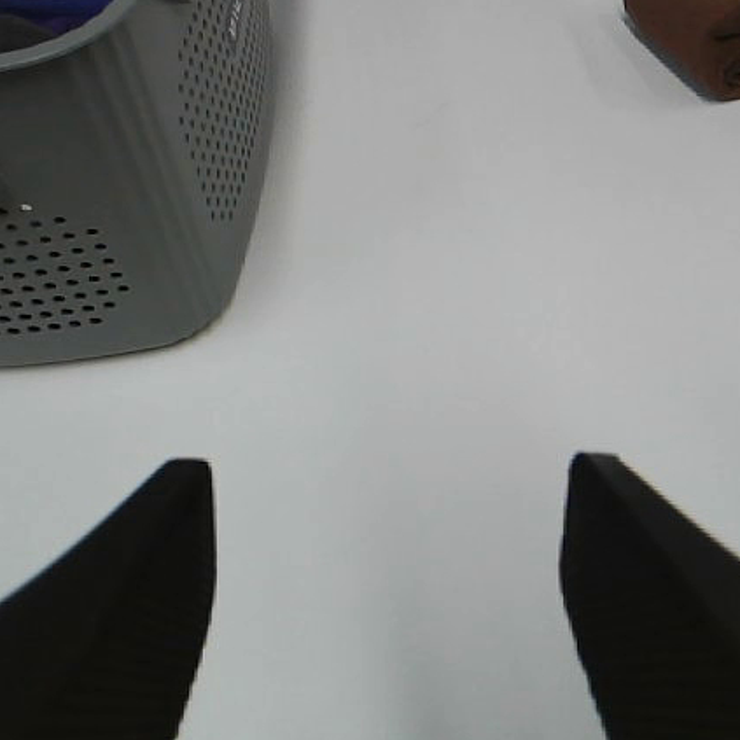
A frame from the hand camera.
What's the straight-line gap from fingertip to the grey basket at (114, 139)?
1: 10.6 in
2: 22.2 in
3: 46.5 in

1: 10.6 in

